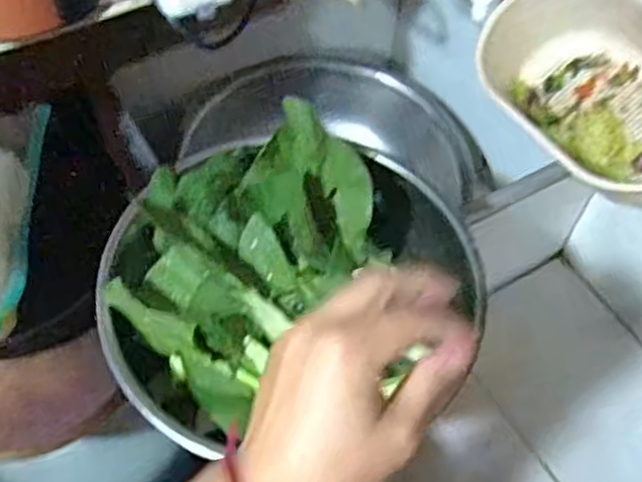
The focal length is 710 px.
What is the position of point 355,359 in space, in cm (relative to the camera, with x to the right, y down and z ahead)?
(1.4, 4.8, 29.2)

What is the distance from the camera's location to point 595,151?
69.2 cm

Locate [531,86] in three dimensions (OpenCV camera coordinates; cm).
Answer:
(21.3, -15.7, 73.2)

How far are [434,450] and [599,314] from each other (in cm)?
29.0

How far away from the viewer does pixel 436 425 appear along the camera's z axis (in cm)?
77.9

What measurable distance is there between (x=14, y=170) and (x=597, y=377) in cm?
73.0

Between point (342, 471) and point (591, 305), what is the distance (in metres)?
0.697

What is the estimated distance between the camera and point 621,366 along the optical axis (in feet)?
2.916

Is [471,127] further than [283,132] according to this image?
Yes

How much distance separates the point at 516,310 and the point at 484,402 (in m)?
0.206

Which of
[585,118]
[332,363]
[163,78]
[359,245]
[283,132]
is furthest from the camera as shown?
[163,78]

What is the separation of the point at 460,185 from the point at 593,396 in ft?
1.040

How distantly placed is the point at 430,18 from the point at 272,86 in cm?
23.6

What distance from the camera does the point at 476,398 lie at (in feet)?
2.623

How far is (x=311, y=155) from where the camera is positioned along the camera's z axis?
1.891 feet

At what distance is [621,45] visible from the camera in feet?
2.349

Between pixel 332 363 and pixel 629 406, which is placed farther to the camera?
pixel 629 406

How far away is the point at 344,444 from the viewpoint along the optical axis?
11.40 inches

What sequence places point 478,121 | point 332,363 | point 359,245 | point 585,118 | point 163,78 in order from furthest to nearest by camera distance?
1. point 478,121
2. point 163,78
3. point 585,118
4. point 359,245
5. point 332,363

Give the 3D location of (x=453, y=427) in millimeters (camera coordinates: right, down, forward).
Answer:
(143, 201, 779)

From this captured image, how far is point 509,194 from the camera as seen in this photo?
0.742 meters

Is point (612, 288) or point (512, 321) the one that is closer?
point (612, 288)

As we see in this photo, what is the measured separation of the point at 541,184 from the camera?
0.722 meters
